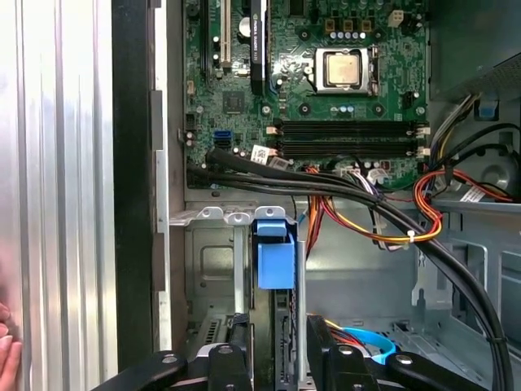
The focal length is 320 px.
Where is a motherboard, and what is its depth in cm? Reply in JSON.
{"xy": [297, 83], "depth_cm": 32.3}
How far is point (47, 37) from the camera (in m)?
0.33
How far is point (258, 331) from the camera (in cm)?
19.1
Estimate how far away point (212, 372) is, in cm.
8.8
